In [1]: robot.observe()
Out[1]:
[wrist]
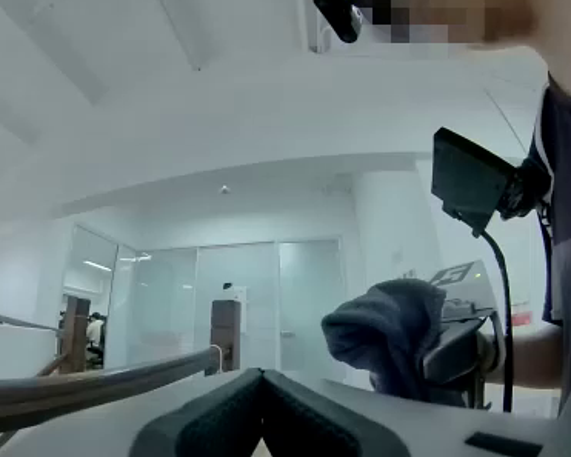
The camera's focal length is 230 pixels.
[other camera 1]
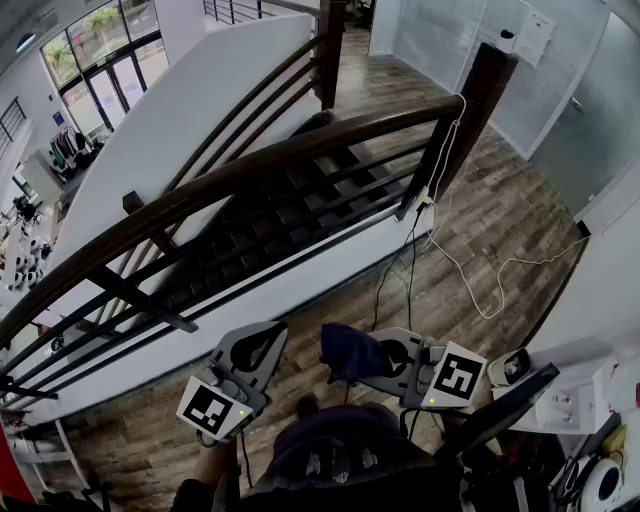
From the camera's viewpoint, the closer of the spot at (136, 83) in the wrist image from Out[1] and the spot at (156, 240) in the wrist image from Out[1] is the spot at (136, 83) in the wrist image from Out[1].
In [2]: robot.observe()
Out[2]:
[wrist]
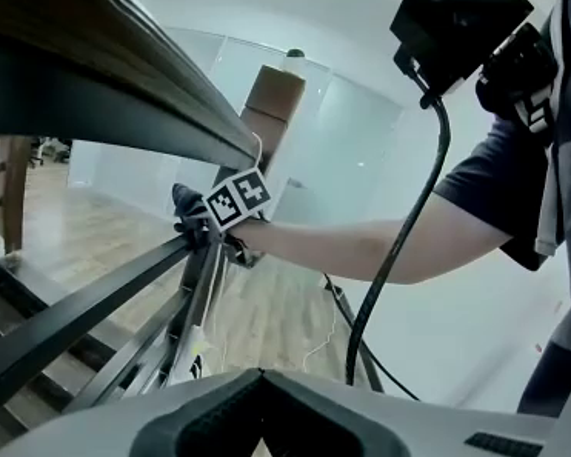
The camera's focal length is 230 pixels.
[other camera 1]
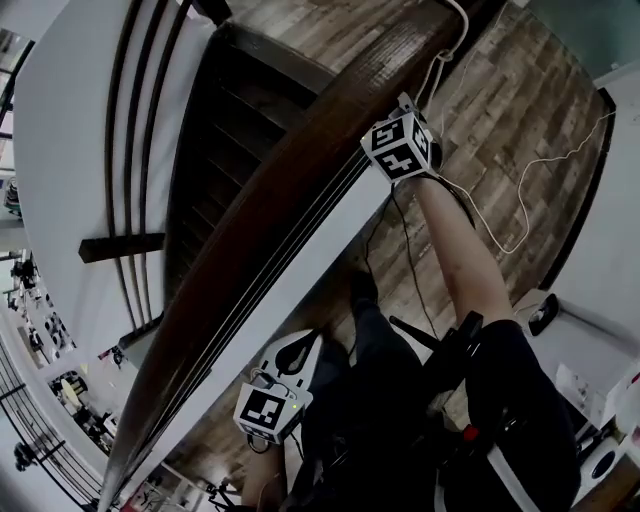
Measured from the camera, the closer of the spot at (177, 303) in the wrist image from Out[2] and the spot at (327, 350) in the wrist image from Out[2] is the spot at (177, 303) in the wrist image from Out[2].
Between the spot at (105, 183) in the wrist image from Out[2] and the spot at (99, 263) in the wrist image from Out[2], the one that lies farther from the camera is the spot at (105, 183) in the wrist image from Out[2].
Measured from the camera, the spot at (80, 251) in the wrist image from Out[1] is 8 feet away.
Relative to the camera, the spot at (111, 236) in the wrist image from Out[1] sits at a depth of 10 feet.
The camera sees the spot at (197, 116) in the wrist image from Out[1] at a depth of 6 feet.
